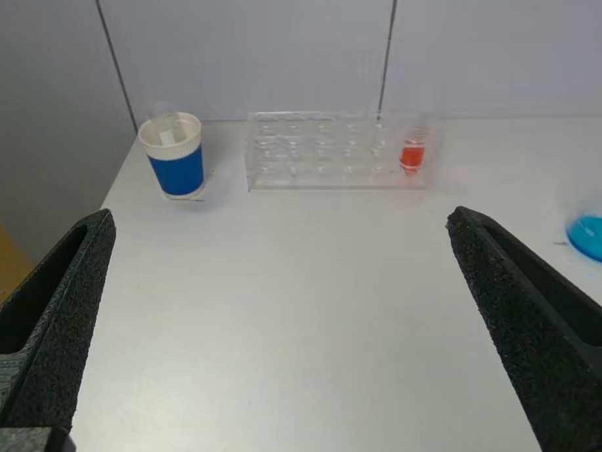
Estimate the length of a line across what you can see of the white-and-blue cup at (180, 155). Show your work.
Real size ≈ 6.6 cm
Edge pixels: (148, 157), (201, 154)
Size in pixels = √((201 − 148)² + (157 − 154)²) = 53 px
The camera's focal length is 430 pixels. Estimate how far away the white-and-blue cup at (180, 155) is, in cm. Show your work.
Distance = focal length × real size / size in pixels = 430 × 6.6 / 53 = 53.5 cm
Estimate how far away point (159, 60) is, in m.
0.641
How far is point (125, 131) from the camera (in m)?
0.747
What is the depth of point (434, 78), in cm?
61.6
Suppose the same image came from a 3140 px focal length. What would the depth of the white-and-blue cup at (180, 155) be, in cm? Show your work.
Distance = focal length × real size / size in pixels = 3140 × 6.6 / 53 = 391.0 cm
